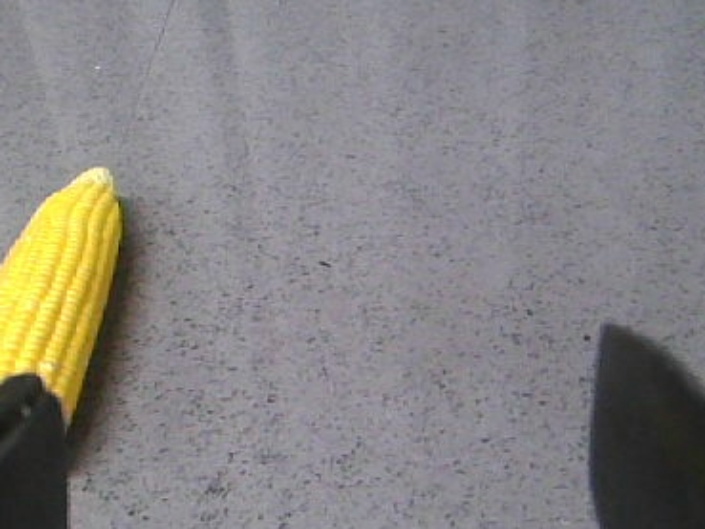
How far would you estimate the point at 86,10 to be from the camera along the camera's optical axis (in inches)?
27.57

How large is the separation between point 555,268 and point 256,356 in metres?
0.15

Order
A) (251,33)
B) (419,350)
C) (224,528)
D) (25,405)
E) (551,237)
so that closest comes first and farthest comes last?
(25,405) → (224,528) → (419,350) → (551,237) → (251,33)

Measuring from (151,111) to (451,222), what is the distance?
0.708ft

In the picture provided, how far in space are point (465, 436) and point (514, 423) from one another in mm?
21

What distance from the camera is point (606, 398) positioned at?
0.379 feet

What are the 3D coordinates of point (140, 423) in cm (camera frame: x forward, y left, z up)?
(38.5, 8.6, -6.4)

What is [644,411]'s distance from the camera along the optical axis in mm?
103

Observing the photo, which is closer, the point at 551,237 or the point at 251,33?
the point at 551,237

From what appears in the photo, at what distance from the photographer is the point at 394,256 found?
1.508 feet

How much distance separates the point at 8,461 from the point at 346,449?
0.917ft

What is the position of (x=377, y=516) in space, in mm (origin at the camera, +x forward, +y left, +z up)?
(348, -9, -89)

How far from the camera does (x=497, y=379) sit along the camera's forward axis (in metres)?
0.40

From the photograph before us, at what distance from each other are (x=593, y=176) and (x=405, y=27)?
21.3 centimetres

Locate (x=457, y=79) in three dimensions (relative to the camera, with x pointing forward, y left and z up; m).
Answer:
(0.592, -0.067, 0.118)

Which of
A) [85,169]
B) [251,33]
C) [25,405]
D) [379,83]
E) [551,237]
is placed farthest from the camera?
[251,33]

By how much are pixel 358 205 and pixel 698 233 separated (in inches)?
6.55

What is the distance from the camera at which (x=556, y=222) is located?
18.66 inches

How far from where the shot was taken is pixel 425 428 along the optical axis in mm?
377

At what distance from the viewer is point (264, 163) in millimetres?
529

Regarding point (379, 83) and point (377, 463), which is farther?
point (379, 83)

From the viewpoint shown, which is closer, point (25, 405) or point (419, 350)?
point (25, 405)

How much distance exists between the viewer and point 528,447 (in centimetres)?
36.9
